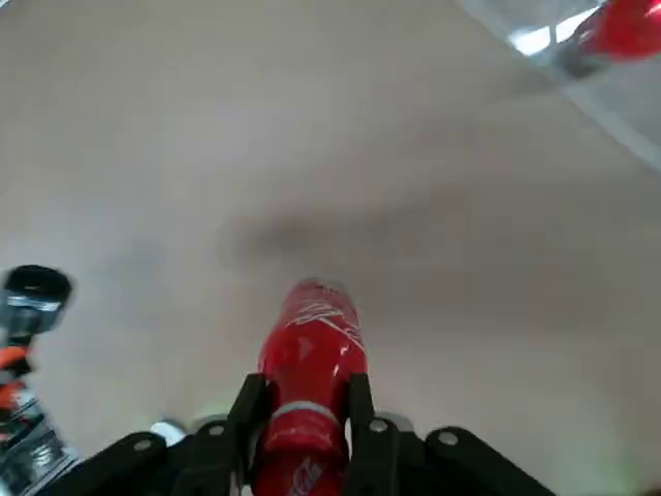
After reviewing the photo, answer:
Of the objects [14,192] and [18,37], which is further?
[14,192]

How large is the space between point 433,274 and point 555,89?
0.27 meters

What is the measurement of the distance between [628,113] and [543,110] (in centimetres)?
7.8

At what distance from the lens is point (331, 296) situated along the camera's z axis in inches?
8.80

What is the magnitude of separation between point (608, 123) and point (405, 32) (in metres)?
0.24

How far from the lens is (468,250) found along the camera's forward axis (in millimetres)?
529

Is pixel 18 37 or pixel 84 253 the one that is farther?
pixel 84 253

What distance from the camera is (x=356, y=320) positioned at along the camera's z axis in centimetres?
20.7

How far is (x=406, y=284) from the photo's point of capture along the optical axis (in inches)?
23.09

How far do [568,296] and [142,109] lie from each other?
0.70 meters

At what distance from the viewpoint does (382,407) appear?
0.70 metres

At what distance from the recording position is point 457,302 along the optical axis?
564 mm

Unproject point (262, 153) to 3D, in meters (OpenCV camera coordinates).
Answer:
(-0.104, -0.145, 0.601)

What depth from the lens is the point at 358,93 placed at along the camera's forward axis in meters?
0.51

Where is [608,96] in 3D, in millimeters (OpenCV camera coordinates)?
(284, -157, 406)

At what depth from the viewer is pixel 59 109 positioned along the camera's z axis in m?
0.75

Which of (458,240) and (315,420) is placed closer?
(315,420)

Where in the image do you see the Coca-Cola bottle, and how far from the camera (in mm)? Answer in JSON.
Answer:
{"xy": [313, 357], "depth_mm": 154}
